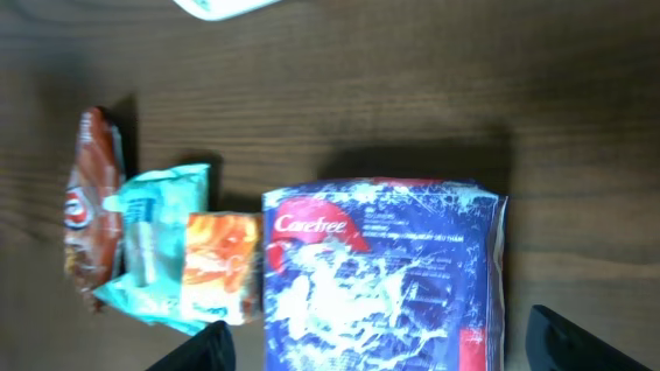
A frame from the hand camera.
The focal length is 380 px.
Would you say the snack bag at (224,233) sits to the left of the claw?
Answer:
Yes.
Is 3 in forward too short, in the sense that the gripper's fingertips would stop short of the teal packet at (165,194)?
Answer:
Yes.
In a straight line, is the purple package within 1.9 in of where the gripper's fingertips are?
Answer:
No.
keeping the gripper still, which horizontal direction in the frame should the teal packet go to line up with it?
Answer:
Right.
If the camera-carrying gripper advances 10 in, do the fingertips travel past the point even with the snack bag at (224,233)?
Answer:
Yes.
